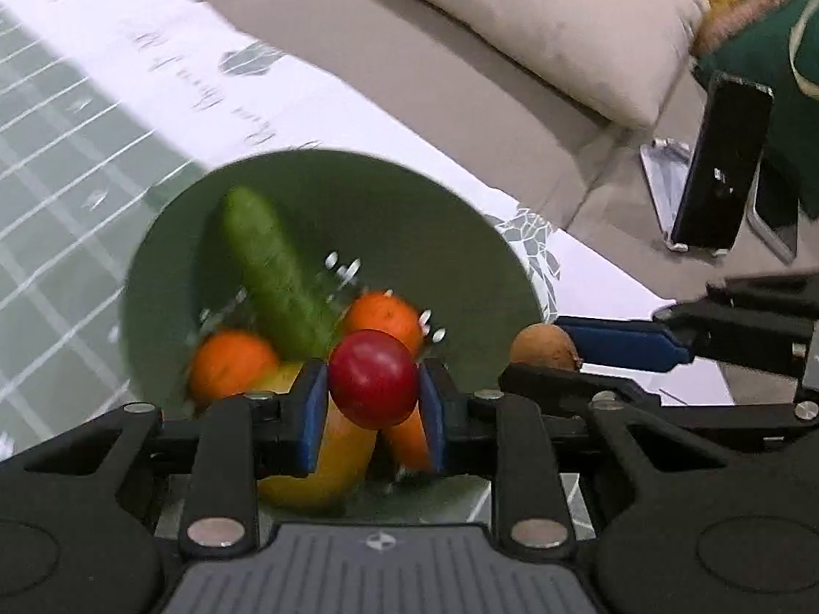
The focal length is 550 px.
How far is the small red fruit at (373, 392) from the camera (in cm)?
16.1
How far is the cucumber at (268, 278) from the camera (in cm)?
27.1
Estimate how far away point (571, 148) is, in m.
0.510
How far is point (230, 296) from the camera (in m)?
0.310
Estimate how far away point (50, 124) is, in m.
0.362
